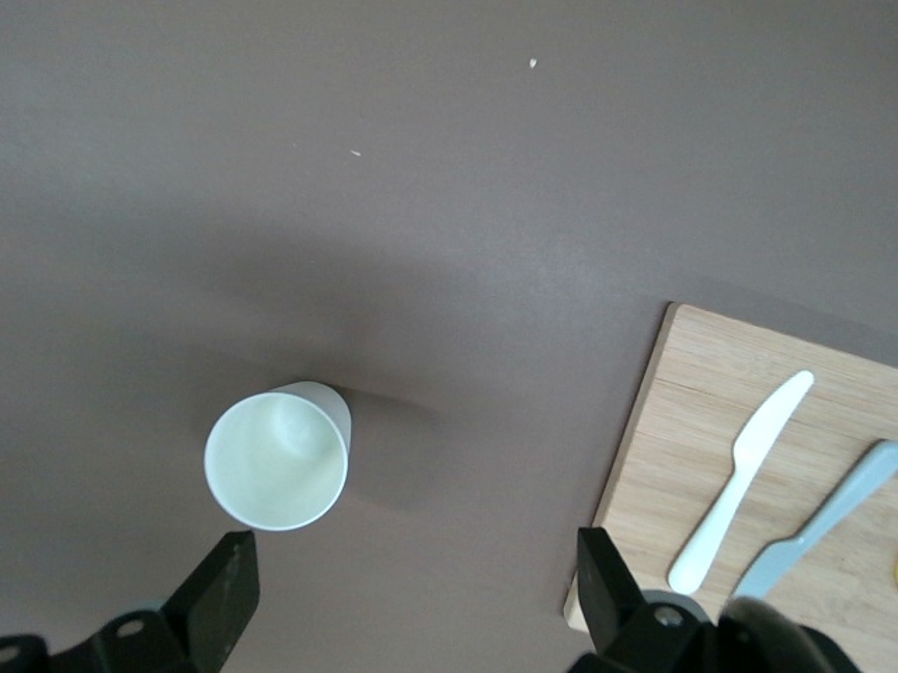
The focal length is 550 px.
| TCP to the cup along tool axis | 19.5 centimetres |
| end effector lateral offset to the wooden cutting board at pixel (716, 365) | right 18.5 centimetres |
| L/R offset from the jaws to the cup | left 10.3 centimetres |
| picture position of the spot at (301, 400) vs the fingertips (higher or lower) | higher |
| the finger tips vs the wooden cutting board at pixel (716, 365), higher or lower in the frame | lower |
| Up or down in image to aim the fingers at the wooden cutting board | up |
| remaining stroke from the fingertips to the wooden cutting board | 19.2 centimetres |
